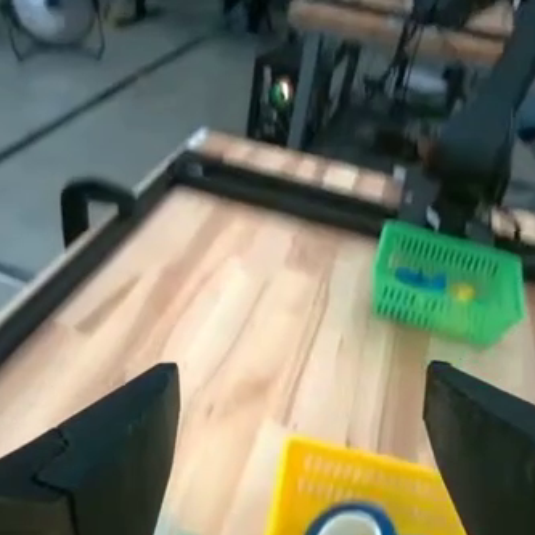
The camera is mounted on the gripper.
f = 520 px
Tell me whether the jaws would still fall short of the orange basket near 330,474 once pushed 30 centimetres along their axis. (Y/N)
N
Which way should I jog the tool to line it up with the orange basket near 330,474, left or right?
From what I can see, right.
